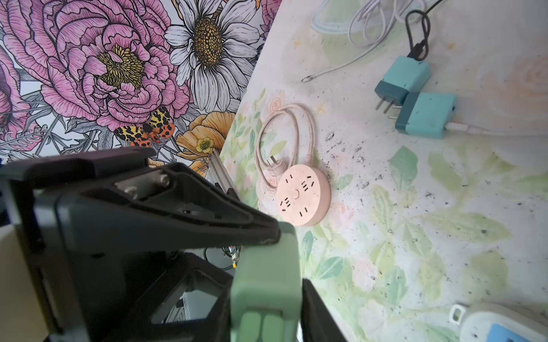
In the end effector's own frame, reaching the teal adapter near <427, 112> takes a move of 174 mm to the right, 57 mm up and 153 mm forward.
